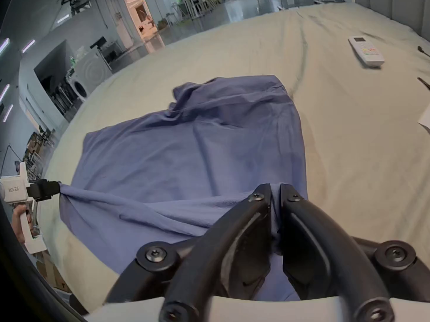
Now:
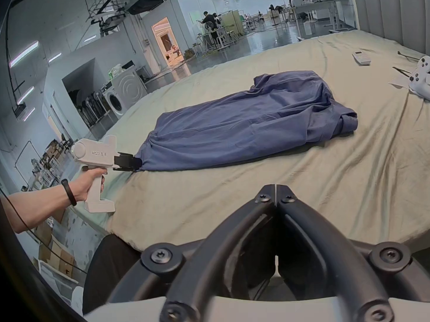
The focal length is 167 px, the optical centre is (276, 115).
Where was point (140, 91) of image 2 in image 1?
[104, 73]
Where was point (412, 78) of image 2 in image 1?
out of view
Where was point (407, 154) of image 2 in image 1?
out of view
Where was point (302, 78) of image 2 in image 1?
[251, 98]
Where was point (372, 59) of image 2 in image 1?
[383, 55]
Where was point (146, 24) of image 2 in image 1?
out of view
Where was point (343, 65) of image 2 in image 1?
[334, 64]
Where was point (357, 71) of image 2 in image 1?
[360, 80]
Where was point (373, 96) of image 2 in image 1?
[392, 166]
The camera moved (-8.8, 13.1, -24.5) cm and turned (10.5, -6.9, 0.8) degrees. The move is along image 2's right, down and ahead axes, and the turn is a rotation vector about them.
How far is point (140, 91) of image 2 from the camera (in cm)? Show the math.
Match in image 1: (104, 73)
Lens distortion: too large to triangulate
Depth by eye ≈ 230.8 cm
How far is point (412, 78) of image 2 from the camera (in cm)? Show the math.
Match in image 1: out of view, so can't triangulate
Depth by eye ≈ 34.8 cm
